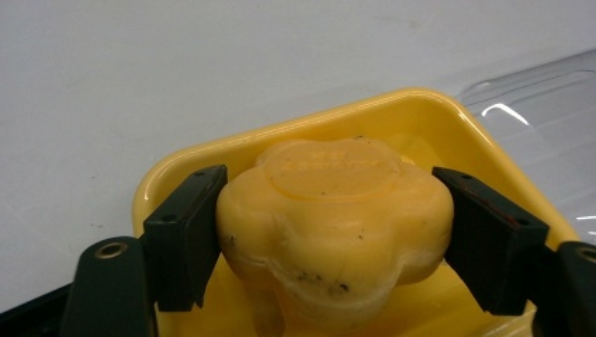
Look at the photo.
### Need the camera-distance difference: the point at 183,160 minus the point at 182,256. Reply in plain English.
The difference in camera distance, the point at 183,160 minus the point at 182,256, is 40 mm.

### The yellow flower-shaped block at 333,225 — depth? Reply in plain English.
Along the camera's viewing axis, the yellow flower-shaped block at 333,225 is 65 mm out.

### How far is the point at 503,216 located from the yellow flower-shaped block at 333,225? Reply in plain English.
The distance of the point at 503,216 from the yellow flower-shaped block at 333,225 is about 38 mm.

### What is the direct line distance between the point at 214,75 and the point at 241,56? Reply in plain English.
The distance from the point at 214,75 to the point at 241,56 is 22 mm.

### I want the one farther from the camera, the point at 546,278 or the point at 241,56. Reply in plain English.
Ranking the point at 546,278 and the point at 241,56 by depth, the farther comes out as the point at 241,56.

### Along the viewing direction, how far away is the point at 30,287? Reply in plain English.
Seen from the camera, the point at 30,287 lies at a depth of 116 mm.

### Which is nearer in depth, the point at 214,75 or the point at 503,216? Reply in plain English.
Measured from the camera, the closer of the point at 214,75 and the point at 503,216 is the point at 503,216.

